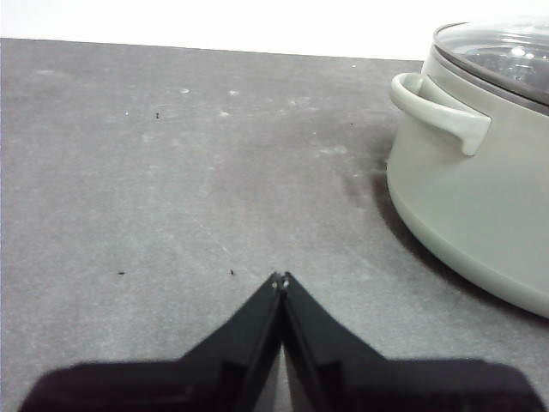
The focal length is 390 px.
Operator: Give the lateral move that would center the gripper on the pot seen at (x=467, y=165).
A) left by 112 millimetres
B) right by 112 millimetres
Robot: B
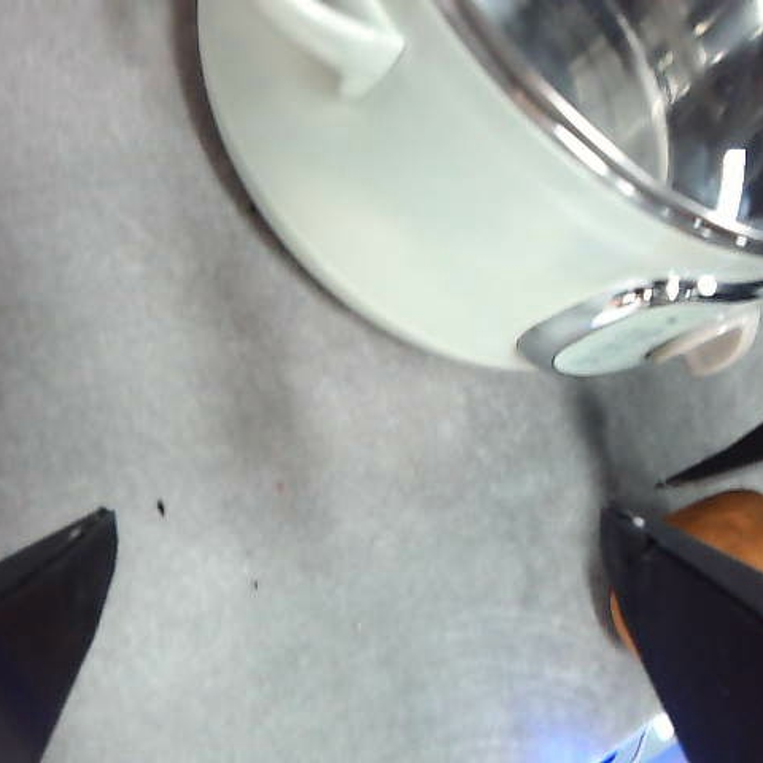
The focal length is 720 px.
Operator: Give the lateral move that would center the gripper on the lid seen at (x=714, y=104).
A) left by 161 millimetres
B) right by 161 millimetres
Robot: B
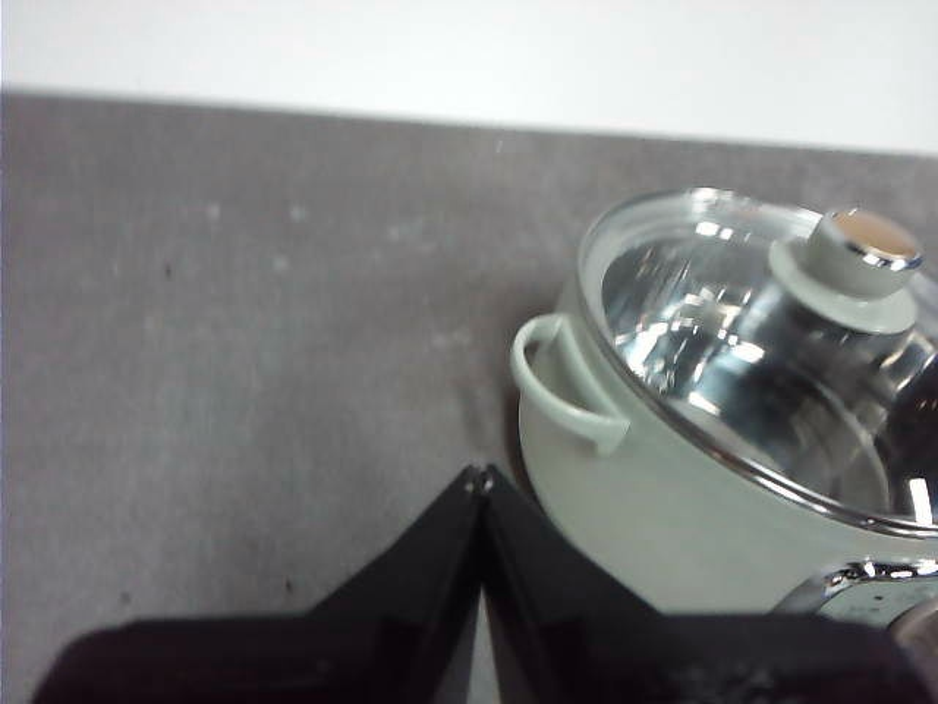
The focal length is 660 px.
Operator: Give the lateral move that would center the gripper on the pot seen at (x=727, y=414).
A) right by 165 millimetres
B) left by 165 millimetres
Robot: A
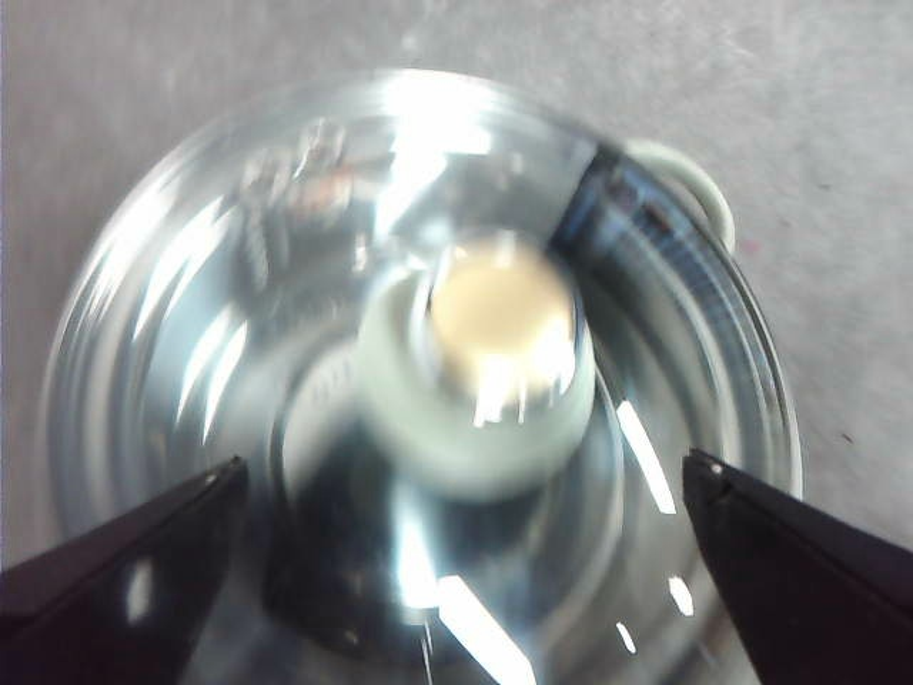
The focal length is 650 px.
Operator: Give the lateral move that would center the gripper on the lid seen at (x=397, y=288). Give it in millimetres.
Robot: left by 20 millimetres
